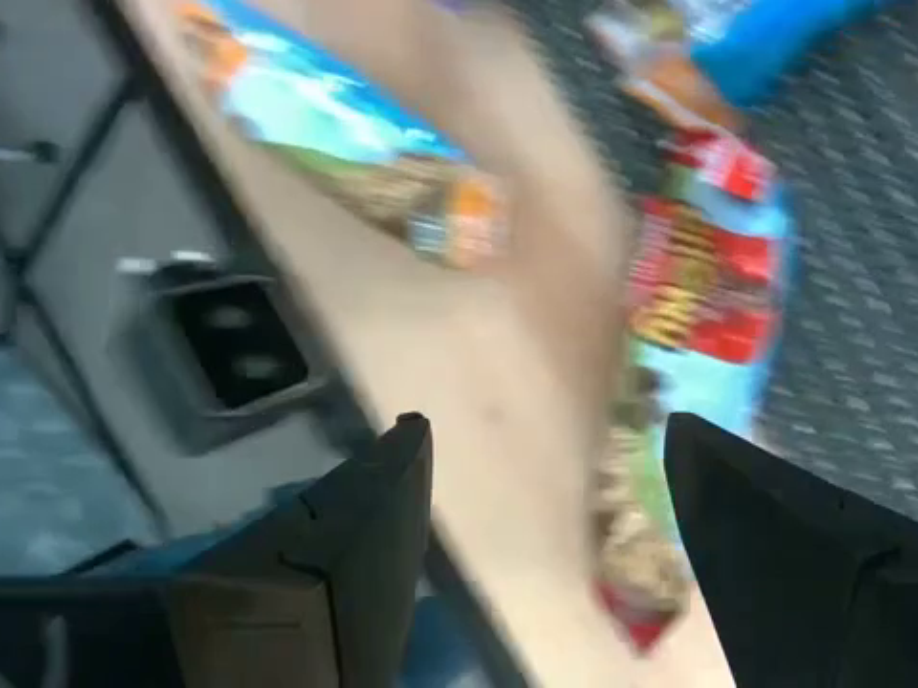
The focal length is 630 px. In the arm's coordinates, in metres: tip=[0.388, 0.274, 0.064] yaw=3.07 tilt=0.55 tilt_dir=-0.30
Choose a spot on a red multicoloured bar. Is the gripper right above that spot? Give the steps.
Red multicoloured bar: at (699, 287)
Going straight down, the gripper lands at: (647, 384)
Gap right in the image ~ 0.009 m
Gap up in the image ~ 0.024 m
Image right, in the arm's axes = (cos(yaw), sin(yaw)) = (cos(3.07), sin(3.07)) = (-0.997, 0.072)
Image up, in the arm's axes = (-sin(yaw), cos(yaw)) = (-0.072, -0.997)
Move = gap right * image right + gap up * image up = 0.009 * (-0.997, 0.072) + 0.024 * (-0.072, -0.997) = (-0.011, -0.023) m
New position = tip + move = (0.388, 0.274) + (-0.011, -0.023) = (0.377, 0.251) m
Length of the move = sqrt((-0.011)**2 + (-0.023)**2) = 0.025 m
Lined up (within 0.02 m)? 0.025 >= 0.02, so no
